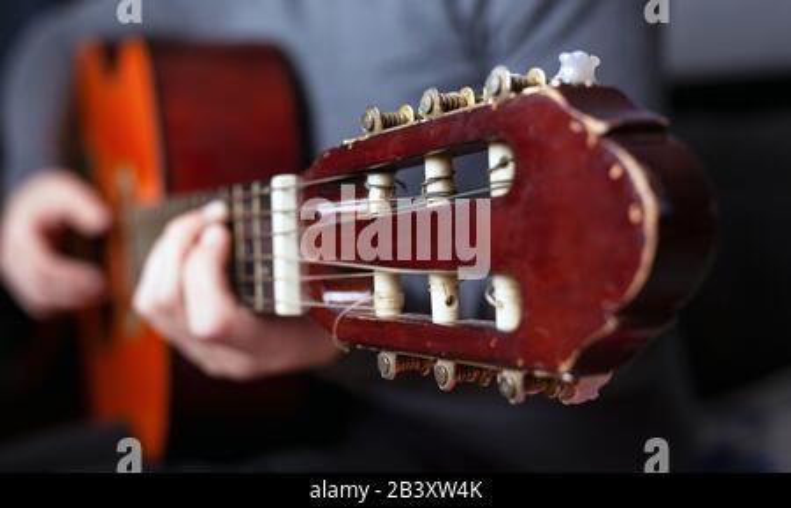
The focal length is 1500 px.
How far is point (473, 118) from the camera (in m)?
0.796
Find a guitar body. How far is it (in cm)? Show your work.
Position in the image: (159, 160)
Endpoints: (148, 456), (190, 44)
Size in the image = sqrt((190 - 148)^2 + (456 - 44)^2) = 414 px
True size: about 36.0 cm
Distance = focal length * true size / size in the image = 1500 * 36.0 / 414 = 130.4 cm
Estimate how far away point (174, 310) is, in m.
1.140
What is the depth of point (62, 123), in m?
1.638
